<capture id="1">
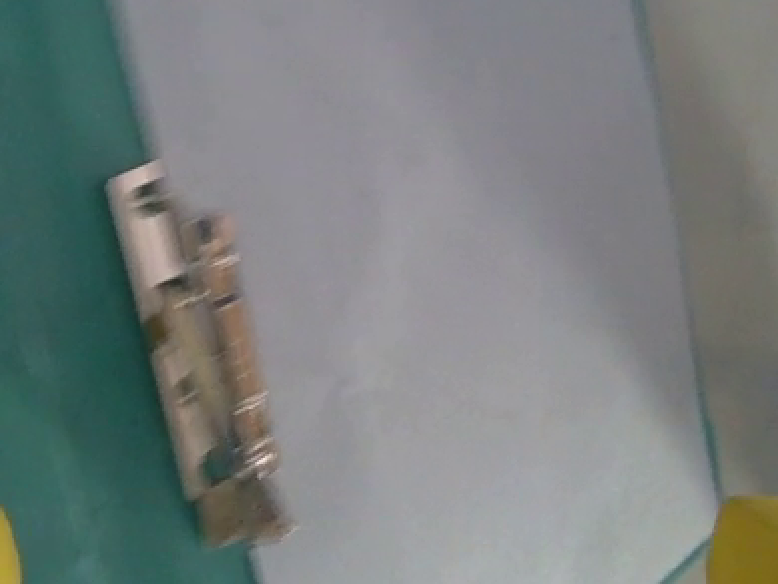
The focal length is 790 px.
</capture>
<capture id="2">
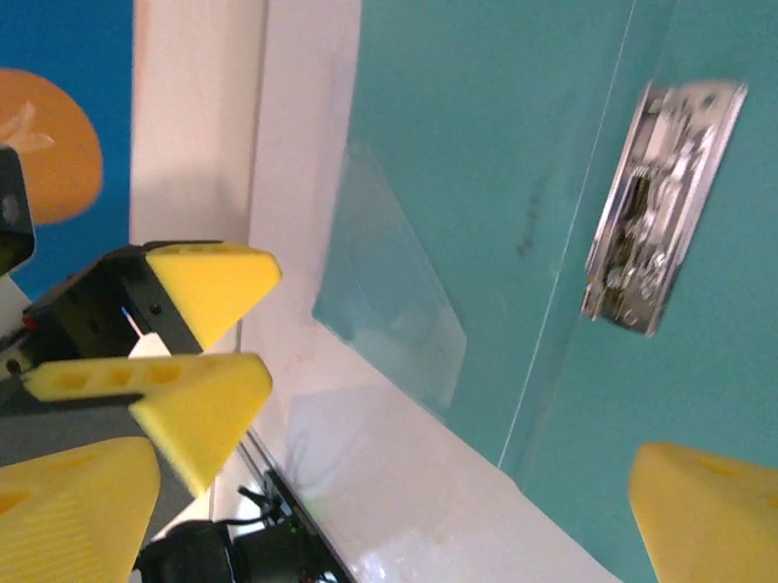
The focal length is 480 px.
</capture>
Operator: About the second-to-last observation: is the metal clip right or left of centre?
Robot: left
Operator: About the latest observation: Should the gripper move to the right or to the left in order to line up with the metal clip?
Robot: right
